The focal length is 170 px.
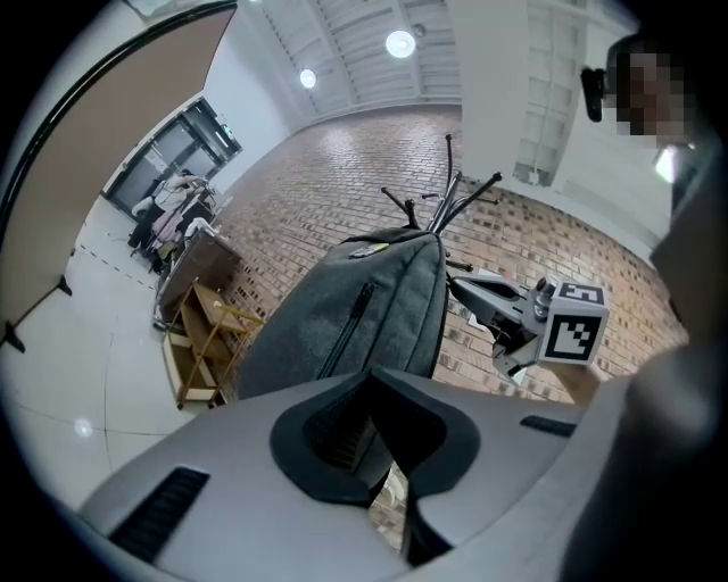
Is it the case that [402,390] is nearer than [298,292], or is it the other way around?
[402,390]

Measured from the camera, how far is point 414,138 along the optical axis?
1.569 metres

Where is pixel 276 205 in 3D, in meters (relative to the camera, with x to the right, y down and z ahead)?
(-1.013, -0.952, 1.713)

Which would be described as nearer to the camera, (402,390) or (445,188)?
(402,390)

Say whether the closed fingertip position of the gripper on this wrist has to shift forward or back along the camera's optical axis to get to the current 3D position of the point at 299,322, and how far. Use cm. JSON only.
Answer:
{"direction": "forward", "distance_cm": 9.9}

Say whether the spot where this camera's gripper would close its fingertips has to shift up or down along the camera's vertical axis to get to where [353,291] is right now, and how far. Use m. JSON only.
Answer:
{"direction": "up", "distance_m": 0.050}

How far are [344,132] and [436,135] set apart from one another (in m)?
1.670

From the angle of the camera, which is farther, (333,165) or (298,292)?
(333,165)

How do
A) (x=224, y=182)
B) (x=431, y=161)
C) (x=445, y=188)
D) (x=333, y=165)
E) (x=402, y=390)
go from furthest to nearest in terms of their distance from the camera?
(x=224, y=182) → (x=333, y=165) → (x=431, y=161) → (x=445, y=188) → (x=402, y=390)

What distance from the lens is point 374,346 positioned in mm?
174

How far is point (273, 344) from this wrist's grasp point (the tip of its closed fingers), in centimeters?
16.0

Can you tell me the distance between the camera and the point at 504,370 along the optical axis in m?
0.182

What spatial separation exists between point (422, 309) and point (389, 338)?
49 millimetres

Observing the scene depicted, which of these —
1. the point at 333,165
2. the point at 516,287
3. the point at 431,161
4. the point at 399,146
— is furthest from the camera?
the point at 333,165

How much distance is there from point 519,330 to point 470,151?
1382mm

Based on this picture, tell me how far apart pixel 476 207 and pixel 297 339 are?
1238 mm

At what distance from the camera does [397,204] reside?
1.568ft

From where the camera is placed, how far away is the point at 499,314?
16.6cm

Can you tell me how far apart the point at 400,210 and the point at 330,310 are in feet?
3.588

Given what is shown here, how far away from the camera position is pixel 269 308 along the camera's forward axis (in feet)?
3.569

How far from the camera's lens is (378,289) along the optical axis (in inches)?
8.05

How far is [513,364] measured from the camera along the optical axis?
0.164 m

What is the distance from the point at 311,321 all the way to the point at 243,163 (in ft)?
15.589

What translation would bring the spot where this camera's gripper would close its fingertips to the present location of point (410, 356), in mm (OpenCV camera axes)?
(37, 16, 55)

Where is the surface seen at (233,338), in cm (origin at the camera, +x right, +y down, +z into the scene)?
(-98.6, 37.3, 106.7)

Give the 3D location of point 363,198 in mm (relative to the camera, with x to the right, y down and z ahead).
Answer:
(-20, -725, 1279)

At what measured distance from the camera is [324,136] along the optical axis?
246.4cm
